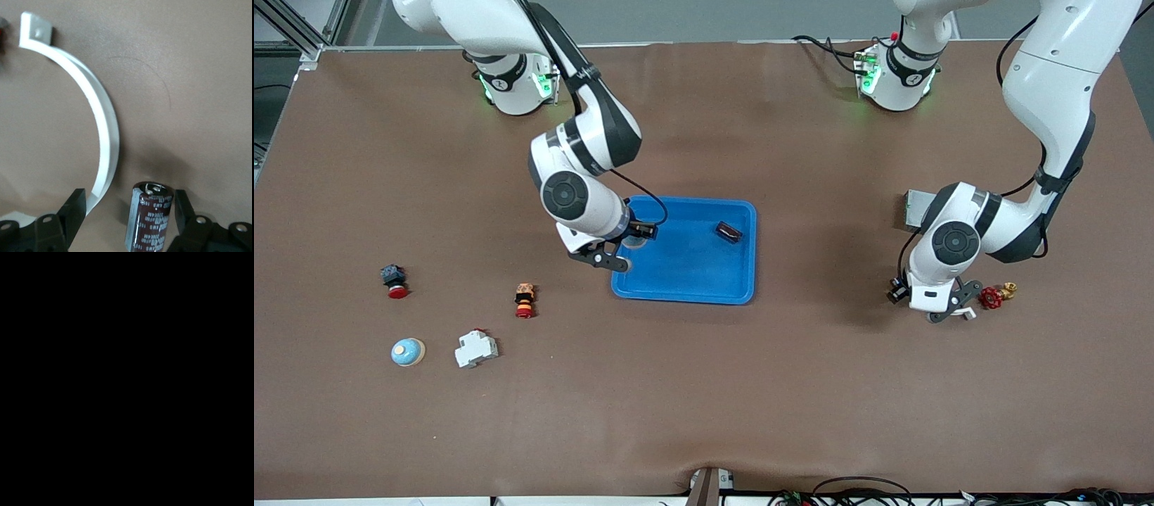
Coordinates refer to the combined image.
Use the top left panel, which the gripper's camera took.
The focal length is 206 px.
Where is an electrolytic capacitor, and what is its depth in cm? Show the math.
Position in the image: (149, 217)
Edge pixels: (129, 215), (167, 220)
Span in the image = √((167 - 129)² + (220 - 215)²) = 38 px
Actual span ≈ 2.7 cm
Depth = focal length × actual span / span in the image = 206 × 2.7 / 38 = 14.6 cm
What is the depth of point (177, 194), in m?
0.146
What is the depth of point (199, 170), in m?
0.157
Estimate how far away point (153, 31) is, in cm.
15.5
